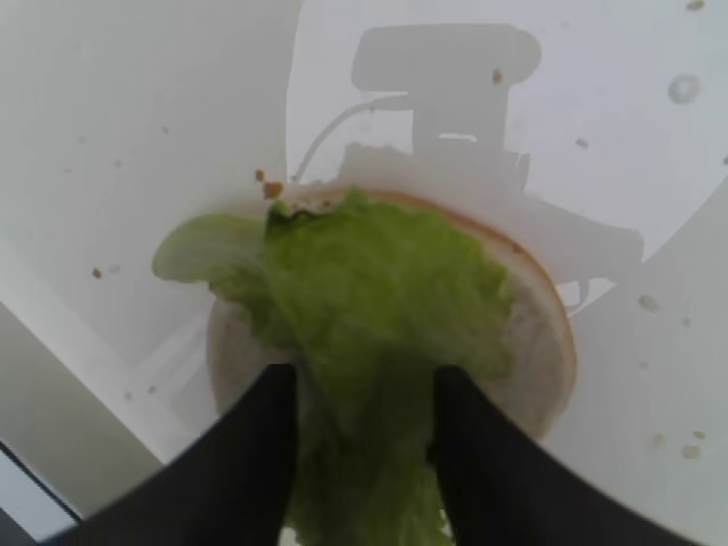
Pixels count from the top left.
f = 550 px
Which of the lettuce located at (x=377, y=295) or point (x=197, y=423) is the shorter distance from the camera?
lettuce located at (x=377, y=295)
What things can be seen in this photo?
Lettuce on a round, pale piece of food that looks like bread, scattered crumbs, a shiny white surface and two dark gripper fingers.
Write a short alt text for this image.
A robot gripper reaches over green lettuce lying on a round, bread-like base on a crumb-strewn white surface.
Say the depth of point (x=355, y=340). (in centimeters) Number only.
10.9
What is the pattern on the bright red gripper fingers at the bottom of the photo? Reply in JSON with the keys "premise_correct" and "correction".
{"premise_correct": false, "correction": "The gripper fingers are dark, close to black, not bright red, and no pattern can be seen on them."}
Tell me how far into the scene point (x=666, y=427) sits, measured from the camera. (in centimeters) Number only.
14.3
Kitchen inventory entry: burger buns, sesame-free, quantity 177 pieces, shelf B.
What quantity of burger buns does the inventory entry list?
177 pieces
